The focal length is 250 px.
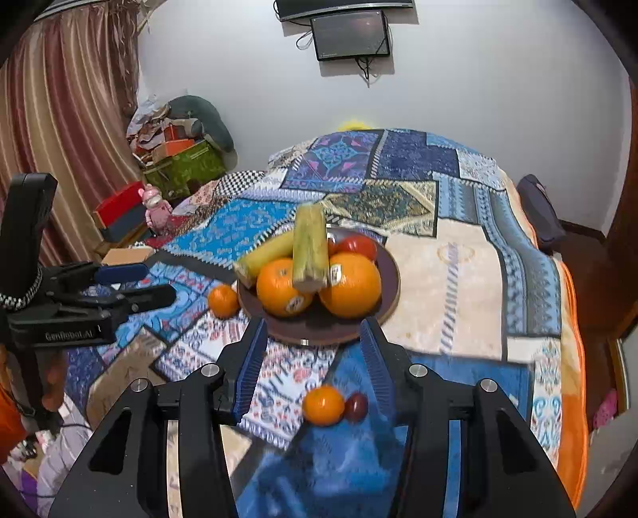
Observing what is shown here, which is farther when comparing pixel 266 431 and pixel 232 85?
pixel 232 85

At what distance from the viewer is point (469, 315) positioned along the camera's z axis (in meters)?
0.219

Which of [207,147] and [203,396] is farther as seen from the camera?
[207,147]

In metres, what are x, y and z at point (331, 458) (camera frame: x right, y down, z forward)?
(0.015, 0.151, 0.148)

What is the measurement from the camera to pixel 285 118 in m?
1.347

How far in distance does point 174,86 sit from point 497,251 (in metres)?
2.162

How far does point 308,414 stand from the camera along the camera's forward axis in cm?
16.6

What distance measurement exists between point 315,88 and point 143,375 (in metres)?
1.513

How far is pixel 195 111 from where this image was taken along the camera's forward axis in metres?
1.290

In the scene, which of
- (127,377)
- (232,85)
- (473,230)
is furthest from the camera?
(232,85)

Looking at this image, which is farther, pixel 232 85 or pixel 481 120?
pixel 232 85

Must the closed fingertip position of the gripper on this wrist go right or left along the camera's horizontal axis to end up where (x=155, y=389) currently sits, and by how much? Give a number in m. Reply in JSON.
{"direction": "left", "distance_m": 0.056}

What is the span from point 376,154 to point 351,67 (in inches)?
37.14

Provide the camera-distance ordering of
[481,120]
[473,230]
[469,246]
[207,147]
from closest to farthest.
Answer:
[469,246], [473,230], [481,120], [207,147]

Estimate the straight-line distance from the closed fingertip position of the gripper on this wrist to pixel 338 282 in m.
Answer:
0.106

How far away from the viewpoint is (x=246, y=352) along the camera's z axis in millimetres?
88

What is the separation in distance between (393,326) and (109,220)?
1127mm

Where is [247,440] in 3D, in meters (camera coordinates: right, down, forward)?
(-0.053, 0.145, 0.160)

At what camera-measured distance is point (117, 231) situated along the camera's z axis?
82.1cm

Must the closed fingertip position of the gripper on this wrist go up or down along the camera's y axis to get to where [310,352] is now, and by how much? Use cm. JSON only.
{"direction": "down", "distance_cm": 4.9}

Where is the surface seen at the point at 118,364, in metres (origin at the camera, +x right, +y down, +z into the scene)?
(-0.231, 0.120, 0.209)

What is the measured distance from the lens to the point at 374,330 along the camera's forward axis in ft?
0.338

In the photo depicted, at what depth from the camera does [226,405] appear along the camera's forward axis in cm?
6.4

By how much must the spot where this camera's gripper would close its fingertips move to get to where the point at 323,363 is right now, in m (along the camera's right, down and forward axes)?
(0.010, 0.058, 0.094)

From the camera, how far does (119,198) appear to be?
80.9 centimetres

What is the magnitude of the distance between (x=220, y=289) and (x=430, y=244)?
281mm

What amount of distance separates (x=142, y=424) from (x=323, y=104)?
1.547m
